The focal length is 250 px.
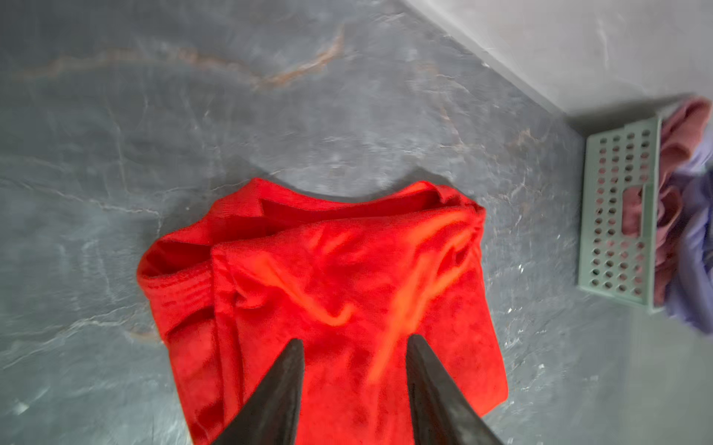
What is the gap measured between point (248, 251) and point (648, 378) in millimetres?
884

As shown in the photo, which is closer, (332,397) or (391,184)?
(332,397)

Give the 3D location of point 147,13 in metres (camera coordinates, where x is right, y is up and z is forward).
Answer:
(-0.115, 0.101, 0.136)

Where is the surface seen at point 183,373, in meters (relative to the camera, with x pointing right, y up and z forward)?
(-0.094, -0.082, 0.135)

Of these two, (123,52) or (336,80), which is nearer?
(123,52)

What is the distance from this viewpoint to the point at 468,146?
0.269 metres

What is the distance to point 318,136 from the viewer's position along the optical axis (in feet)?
0.608

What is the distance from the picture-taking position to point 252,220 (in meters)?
0.152

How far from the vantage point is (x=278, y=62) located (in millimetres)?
171

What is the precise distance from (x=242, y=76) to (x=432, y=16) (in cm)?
19.2

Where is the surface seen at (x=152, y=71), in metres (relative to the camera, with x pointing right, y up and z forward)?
(-0.113, 0.072, 0.138)

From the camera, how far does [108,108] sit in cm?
12.9

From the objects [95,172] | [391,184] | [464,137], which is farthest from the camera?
[464,137]

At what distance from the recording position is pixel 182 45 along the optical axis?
0.144 m

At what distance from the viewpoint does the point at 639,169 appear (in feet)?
1.151

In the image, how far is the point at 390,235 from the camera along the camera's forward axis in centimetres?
19.1

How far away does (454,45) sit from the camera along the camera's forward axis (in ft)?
0.838

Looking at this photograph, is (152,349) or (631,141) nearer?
(152,349)

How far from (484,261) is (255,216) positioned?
25.2 centimetres

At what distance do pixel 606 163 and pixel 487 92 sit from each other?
0.262 meters

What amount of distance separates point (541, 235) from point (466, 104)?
0.213 metres

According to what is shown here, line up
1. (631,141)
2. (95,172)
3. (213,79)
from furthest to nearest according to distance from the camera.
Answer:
(631,141) → (213,79) → (95,172)

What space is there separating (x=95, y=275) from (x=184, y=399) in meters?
0.077
